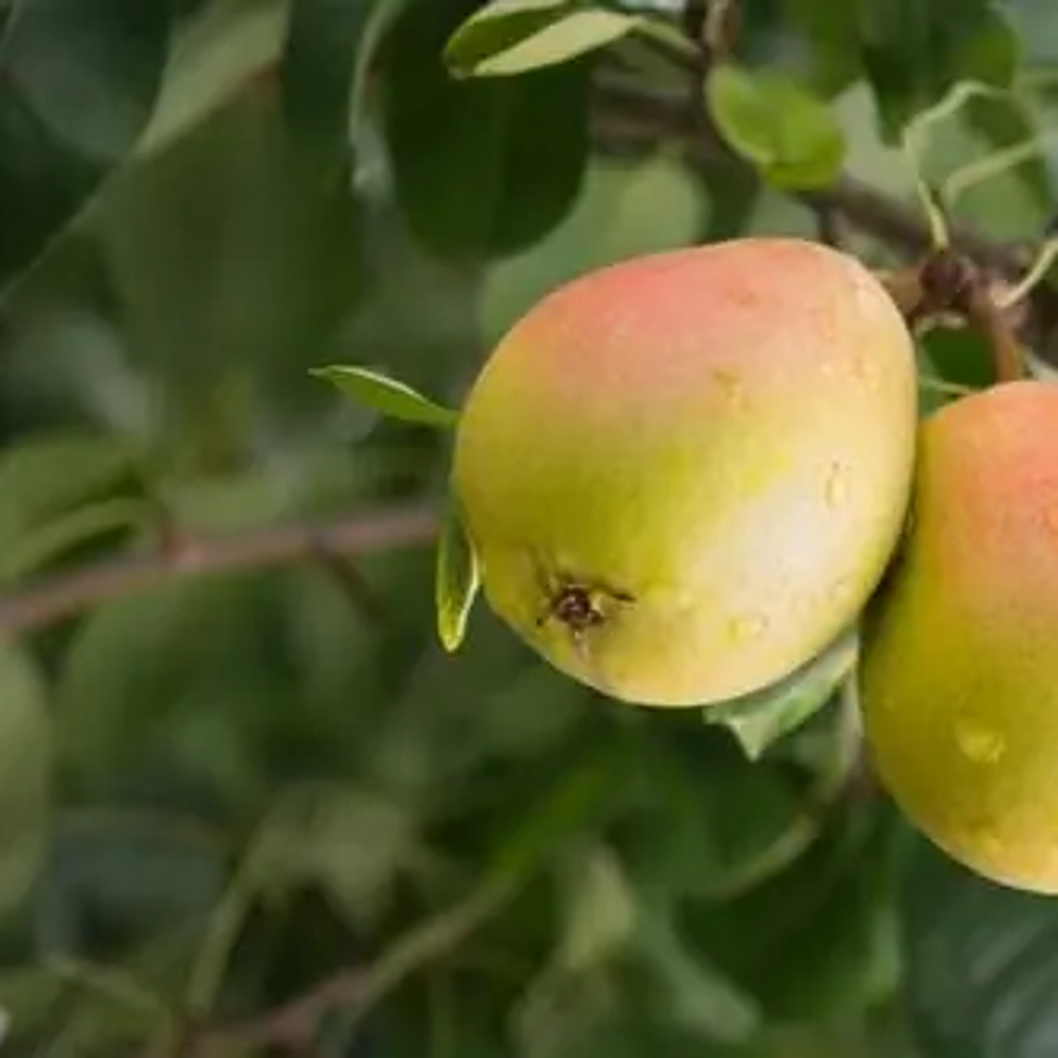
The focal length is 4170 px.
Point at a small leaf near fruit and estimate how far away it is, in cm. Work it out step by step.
Pixel: (786, 700)
Edges: (735, 735), (856, 652)
Size in the image = √((856 − 735)² + (735 − 652)²) = 147 px
Actual size ≈ 2.3 cm
Distance = focal length × actual size ÷ size in the image = 4170 × 2.3 ÷ 147 = 65.2 cm
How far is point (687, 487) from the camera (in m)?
0.55
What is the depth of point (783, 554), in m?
0.55
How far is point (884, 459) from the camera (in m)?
0.57
